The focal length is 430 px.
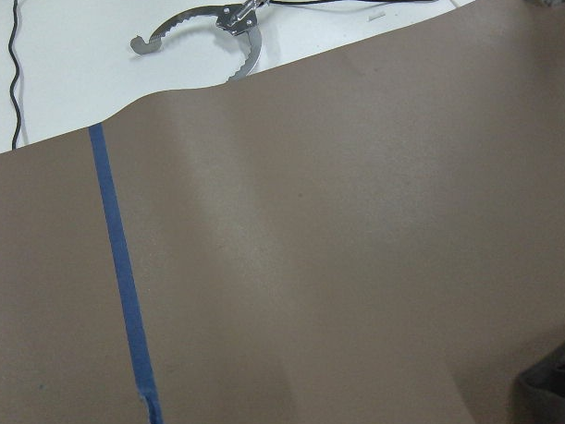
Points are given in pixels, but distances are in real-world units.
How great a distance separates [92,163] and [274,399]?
205 millimetres

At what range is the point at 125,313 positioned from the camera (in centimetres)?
25.5

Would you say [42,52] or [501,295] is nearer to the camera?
[501,295]

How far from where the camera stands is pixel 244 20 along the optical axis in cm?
49.6

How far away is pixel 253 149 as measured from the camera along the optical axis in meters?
0.306

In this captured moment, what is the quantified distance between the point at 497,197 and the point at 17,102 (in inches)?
19.70

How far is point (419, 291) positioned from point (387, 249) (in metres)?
0.031

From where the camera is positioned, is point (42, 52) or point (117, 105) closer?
point (117, 105)

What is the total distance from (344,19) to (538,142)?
0.309 metres

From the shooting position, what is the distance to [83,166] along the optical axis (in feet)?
1.010

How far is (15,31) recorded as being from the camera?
55.0 centimetres

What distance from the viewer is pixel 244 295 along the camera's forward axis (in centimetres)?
25.5

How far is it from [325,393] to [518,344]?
0.355ft

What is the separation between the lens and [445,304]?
0.805ft

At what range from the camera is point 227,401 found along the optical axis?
22.8cm

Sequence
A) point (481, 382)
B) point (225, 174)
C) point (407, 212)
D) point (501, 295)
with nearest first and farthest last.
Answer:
point (481, 382), point (501, 295), point (407, 212), point (225, 174)

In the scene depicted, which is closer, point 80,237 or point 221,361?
point 221,361

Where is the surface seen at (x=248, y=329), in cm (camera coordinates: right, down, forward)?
(-2.0, 6.7, 24.5)

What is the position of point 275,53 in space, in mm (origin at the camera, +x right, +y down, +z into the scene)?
(-9, -184, 500)

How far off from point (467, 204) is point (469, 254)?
0.114 feet

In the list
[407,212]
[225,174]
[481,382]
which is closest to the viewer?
[481,382]

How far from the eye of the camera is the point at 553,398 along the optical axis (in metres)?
0.218

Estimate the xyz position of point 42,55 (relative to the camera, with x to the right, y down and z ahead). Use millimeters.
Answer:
(-291, -190, 523)
